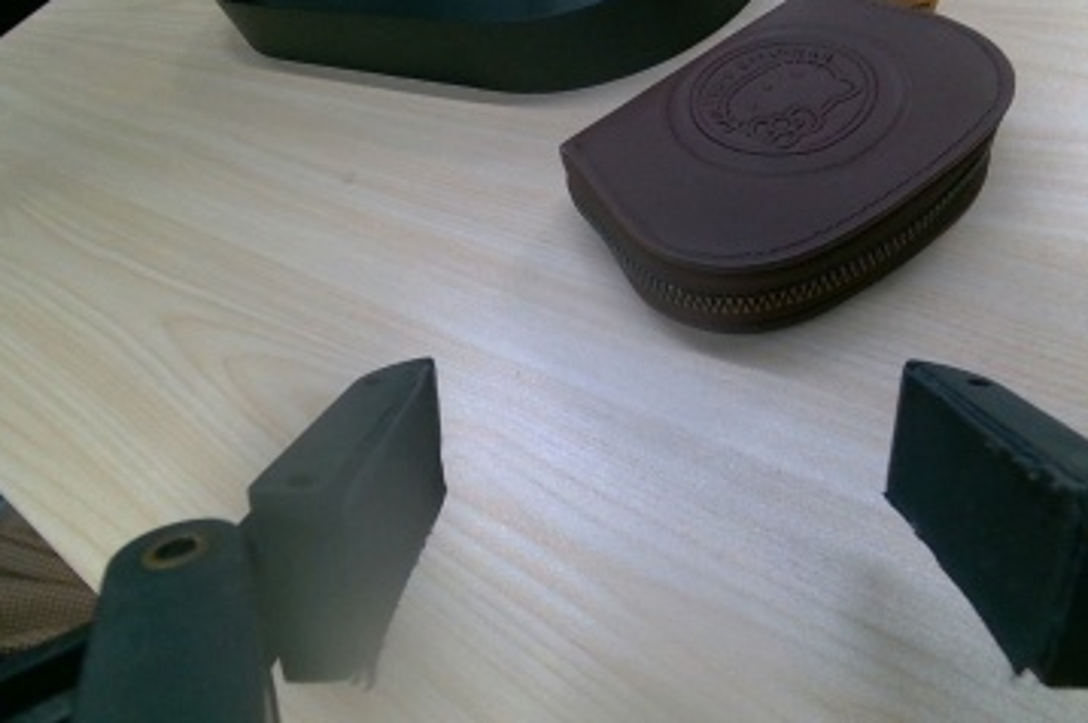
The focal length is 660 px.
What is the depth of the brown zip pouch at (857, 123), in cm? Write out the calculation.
Real size ≈ 10.8 cm
Opposite edges: (623, 273), (987, 41)
Size in the image = √((987 − 623)² + (273 − 41)²) = 432 px
Depth = focal length × real size ÷ size in the image = 660 × 10.8 ÷ 432 = 16.5 cm
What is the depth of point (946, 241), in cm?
16.8
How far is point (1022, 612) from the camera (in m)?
0.072
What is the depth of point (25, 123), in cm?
36.1
